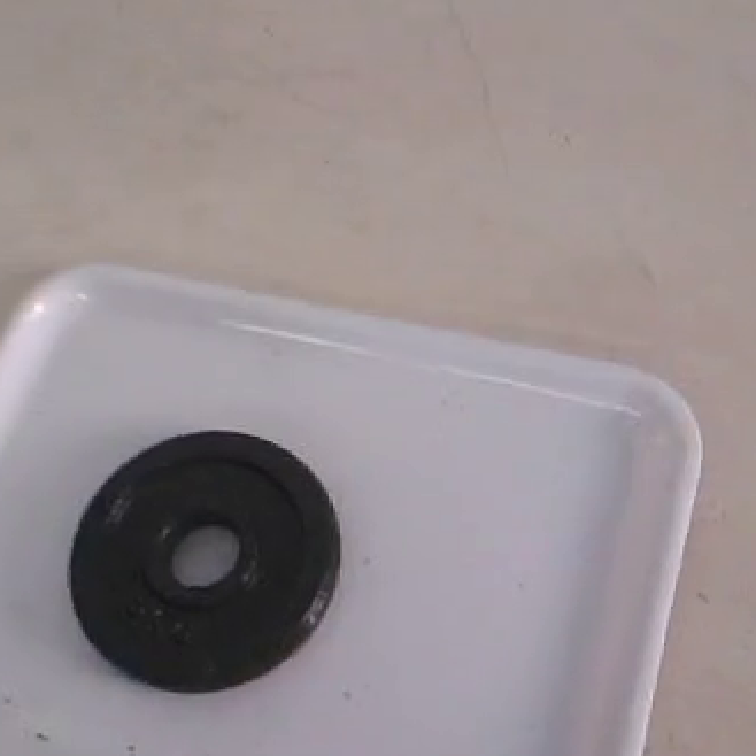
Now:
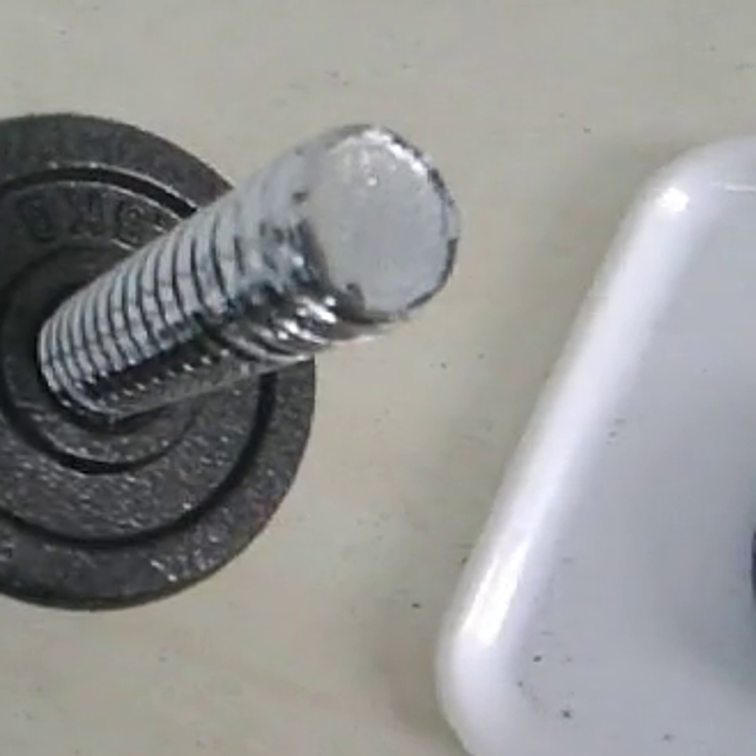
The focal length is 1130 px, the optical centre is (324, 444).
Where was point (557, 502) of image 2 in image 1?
out of view
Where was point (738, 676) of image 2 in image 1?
[60, 649]
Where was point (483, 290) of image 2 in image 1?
out of view
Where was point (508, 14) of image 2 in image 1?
out of view
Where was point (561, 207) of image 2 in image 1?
out of view
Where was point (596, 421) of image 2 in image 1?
out of view
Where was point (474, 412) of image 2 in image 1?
out of view
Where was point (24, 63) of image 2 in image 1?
out of view
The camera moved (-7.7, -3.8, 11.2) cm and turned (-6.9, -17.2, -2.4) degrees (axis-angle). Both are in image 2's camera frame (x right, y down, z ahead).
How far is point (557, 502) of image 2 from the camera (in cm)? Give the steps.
Same point in image 1: out of view, so can't triangulate
Estimated depth ≈ 32.2 cm
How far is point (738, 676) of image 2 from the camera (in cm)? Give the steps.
Same point in image 1: (60, 649)
Lens distortion: small
Without the rotation = (60, 649) rotated by (6.9, 17.2, 2.4) degrees = (400, 503)
Shift in x = 400 − 738 = -338 px
Pixels from centre = 400 − 324 = 76 px
Depth = (focal length × move right − pixels from centre × move ahead) ÷ shift = (1130 × (-7.7) − 76 × 11.2) ÷ (-338) = (-8701 − 851.2) ÷ (-338) = -9552.2 ÷ (-338) = 28.3 cm
